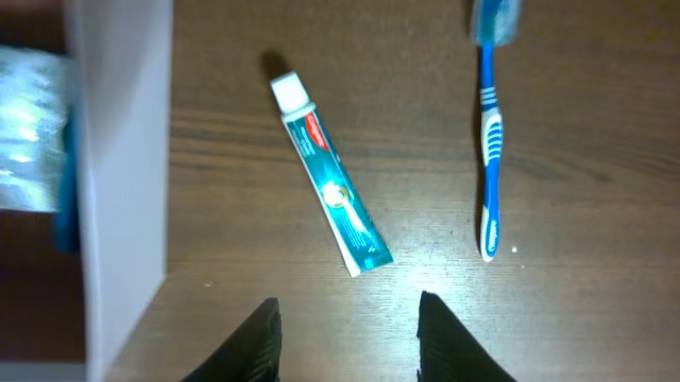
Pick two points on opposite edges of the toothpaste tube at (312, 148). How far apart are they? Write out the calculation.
True size ≈ 13.9 cm
Opposite edges: (277, 78), (372, 268)
Apparent size = sqrt((372 - 277)^2 + (268 - 78)^2) = 212 px
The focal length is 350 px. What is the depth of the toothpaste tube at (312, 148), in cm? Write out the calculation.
Distance from the camera = focal length * true size / apparent size = 350 * 13.9 / 212 = 22.9 cm
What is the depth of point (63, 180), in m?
0.181
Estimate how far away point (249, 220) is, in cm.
23.6
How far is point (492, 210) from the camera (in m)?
0.248
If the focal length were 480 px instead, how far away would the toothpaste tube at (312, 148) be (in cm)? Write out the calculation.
Distance from the camera = focal length * true size / apparent size = 480 * 13.9 / 212 = 31.5 cm
